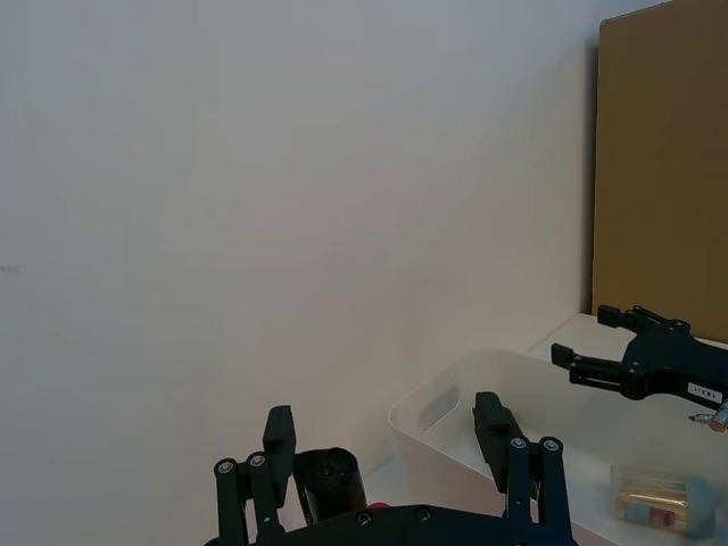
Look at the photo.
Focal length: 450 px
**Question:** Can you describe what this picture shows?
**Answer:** A black gripper is in the foreground near a white plastic bin with a clear package in it, with another black gripper at the right, a brown cardboard panel behind, and a plain pale wall.

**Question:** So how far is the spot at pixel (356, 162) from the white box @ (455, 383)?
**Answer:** 298mm

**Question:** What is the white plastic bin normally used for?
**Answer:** It is normally used for holding or storing things.

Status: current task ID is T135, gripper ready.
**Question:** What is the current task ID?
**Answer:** The current task ID is T135.

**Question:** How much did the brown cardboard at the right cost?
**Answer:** I can't tell its price from the photo.

